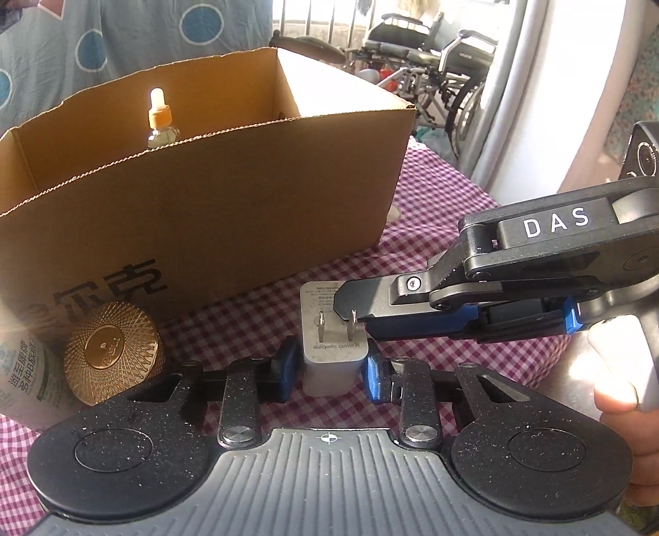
### Is the white charger plug at 334,363 at less than 0.089 m from the camera? Yes or no?
No

### Depth of the round gold tin at 111,351 from the viewer? A rough figure will do. Reply in plain English.
I'd estimate 0.11 m.

### Compare the depth of the dropper bottle at 161,124 and the open cardboard box at 206,215. Which is farther? Reply in plain English.
The dropper bottle is the more distant one.

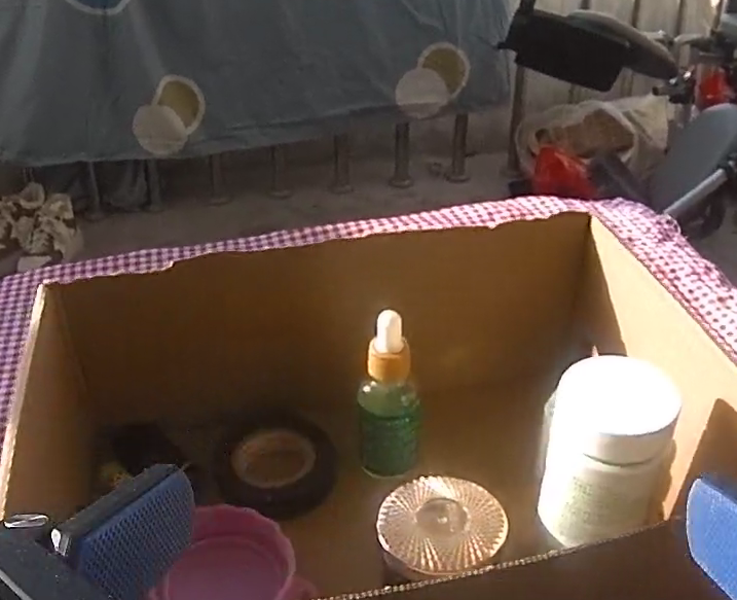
### Is the cardboard box at 686,327 at less than 0.6 m from the camera? Yes or no?
Yes

### Depth of the white jar at 609,451 from the viewer? A rough figure will do. Reply in plain English.
I'd estimate 0.30 m.

### Compare the depth of point 280,5 and point 314,364. Which is farther? Reply in plain English.
Point 280,5 is the more distant one.

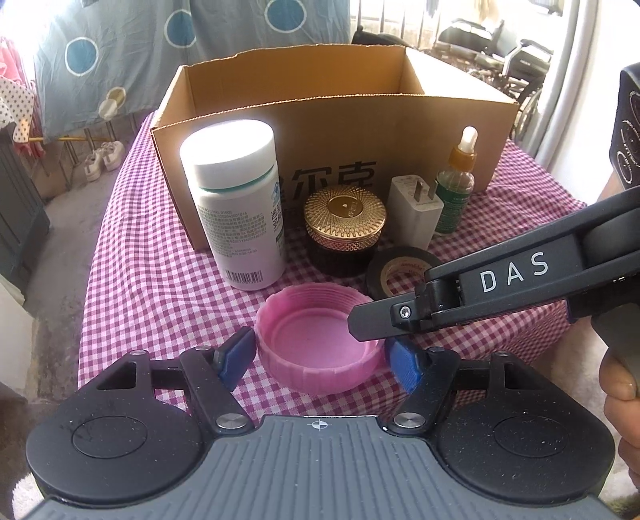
### Is the checked worktop at 160,280 at less than 0.1 m from the camera? Yes or no?
No

### Depth of point 340,303 from the viewer? A rough figure will do. Reply in plain English.
I'd estimate 0.16 m.

### Compare the depth of the pink cap at 318,348 and point 195,391. Which is farther? Reply in plain English.
The pink cap at 318,348 is the more distant one.

